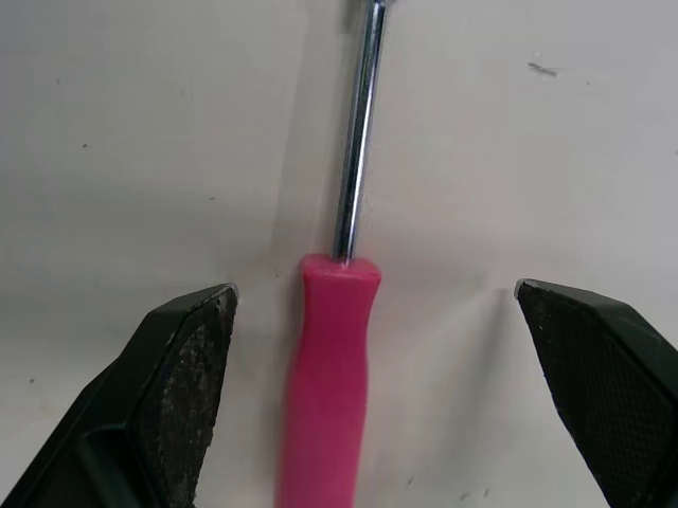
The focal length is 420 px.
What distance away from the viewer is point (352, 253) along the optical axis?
0.102 meters

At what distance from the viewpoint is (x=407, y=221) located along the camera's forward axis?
101 mm

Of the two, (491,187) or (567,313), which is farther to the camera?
(491,187)

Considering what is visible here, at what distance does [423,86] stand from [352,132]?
1.9 cm

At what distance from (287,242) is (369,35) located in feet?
0.166

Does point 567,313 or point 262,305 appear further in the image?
point 262,305

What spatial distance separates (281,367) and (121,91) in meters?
0.075

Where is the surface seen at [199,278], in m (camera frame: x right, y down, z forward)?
(-0.035, 0.005, 0.101)

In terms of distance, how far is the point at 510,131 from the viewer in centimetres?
10.0

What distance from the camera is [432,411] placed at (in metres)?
0.115

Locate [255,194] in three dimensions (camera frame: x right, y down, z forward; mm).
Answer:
(-21, -15, 97)

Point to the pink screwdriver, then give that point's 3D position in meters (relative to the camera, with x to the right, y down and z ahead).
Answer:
(327, 393), at (-0.004, 0.034, 0.103)

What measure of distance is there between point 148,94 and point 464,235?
81 mm

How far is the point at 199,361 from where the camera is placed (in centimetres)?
7.6

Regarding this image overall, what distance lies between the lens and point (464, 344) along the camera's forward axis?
11.1 cm

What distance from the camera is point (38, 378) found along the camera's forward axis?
0.341 feet

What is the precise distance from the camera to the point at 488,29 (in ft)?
0.309
